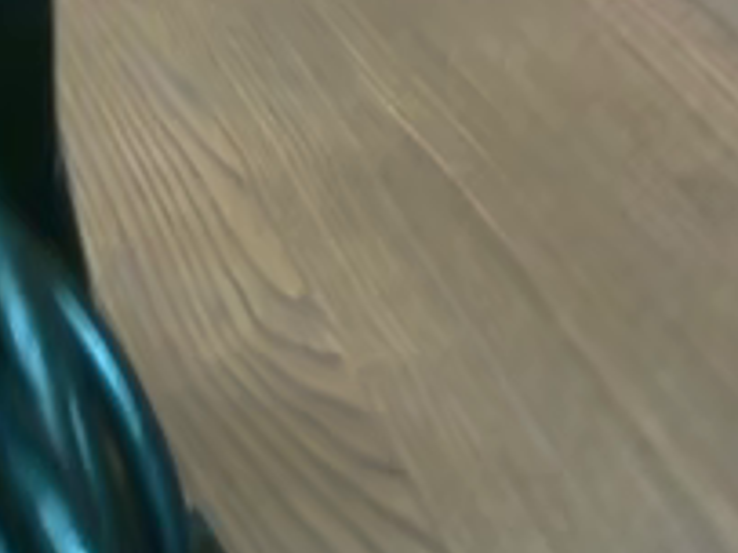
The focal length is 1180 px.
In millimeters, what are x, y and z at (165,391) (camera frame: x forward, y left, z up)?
(477, 83, -47)

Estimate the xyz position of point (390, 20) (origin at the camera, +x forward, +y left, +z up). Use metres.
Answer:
(0.660, -0.008, 0.134)

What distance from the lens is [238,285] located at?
0.519 m

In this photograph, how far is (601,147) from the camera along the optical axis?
1.919ft

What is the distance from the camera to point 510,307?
51.2 centimetres

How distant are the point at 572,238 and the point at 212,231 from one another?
0.517 ft

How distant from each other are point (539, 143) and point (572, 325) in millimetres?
114

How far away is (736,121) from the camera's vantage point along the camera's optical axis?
23.58 inches

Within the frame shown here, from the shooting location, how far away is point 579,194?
22.14 inches

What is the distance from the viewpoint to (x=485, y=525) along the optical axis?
43.7cm

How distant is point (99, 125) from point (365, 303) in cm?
18.2

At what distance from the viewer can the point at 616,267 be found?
20.89 inches

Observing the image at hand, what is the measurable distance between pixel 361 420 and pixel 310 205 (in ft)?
0.414

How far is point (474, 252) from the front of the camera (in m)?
0.535

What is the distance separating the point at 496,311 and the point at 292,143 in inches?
5.56

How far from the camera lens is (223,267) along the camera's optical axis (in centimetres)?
52.8

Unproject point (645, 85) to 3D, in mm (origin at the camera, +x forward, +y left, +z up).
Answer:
(617, -129, 90)

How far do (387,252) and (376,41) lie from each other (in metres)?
0.156
